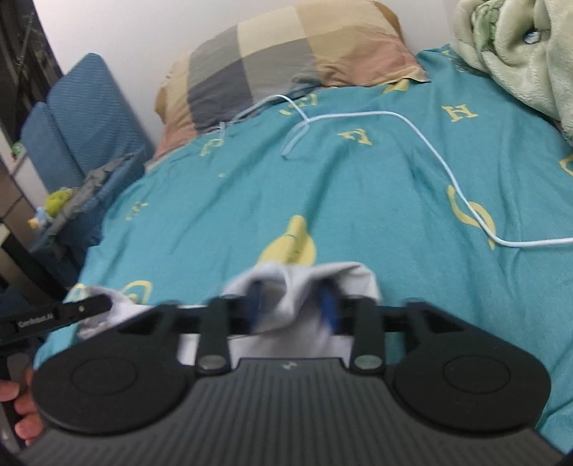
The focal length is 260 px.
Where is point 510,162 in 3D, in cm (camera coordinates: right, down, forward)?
(23.1, -6.1, 20.4)

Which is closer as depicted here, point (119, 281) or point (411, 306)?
point (411, 306)

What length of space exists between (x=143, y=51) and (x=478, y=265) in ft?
3.779

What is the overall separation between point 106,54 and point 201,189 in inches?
38.30

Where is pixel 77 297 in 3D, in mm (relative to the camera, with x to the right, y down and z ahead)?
(-352, 127, 320)

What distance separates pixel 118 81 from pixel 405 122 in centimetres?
111.3

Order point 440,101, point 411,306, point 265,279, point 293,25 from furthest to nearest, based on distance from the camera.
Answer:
point 293,25, point 440,101, point 265,279, point 411,306

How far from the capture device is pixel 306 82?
545 millimetres

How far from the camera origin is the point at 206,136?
589 millimetres

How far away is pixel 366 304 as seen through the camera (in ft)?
0.289

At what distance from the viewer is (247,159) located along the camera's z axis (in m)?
0.381

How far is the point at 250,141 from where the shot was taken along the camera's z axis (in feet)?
1.434

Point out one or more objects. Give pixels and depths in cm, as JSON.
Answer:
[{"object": "bed", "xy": [358, 200], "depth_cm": 24.7}]

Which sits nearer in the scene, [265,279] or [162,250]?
[265,279]

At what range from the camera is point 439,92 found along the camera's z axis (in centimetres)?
36.6

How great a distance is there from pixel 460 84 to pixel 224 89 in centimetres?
54.1

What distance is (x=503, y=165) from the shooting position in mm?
208

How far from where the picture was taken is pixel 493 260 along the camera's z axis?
0.152 m
